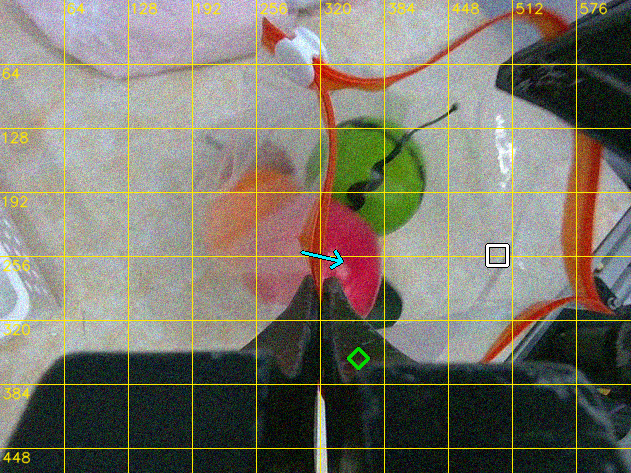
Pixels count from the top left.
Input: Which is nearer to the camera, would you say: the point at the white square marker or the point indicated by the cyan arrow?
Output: That's the point indicated by the cyan arrow.
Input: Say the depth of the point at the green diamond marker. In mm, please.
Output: Maybe 76 millimeters.
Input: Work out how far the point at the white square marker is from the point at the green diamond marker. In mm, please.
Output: The distance is about 400 millimeters.
